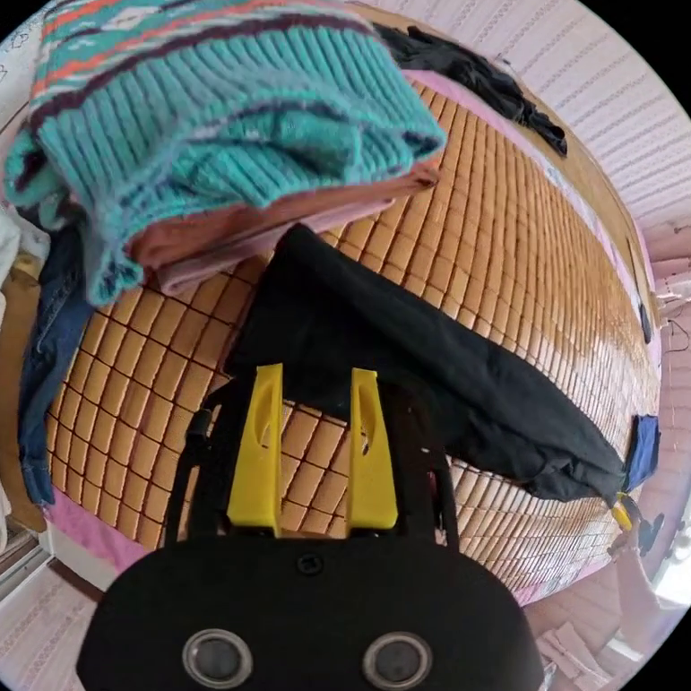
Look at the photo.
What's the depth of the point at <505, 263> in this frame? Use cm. 32 cm
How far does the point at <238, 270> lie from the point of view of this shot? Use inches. 9 in
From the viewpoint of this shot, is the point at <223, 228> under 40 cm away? Yes
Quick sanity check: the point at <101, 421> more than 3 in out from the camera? Yes
